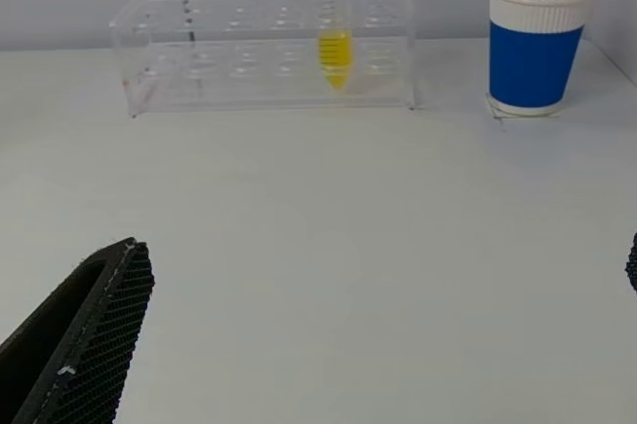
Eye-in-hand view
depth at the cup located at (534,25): 452 millimetres.
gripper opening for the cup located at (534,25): 62 millimetres.
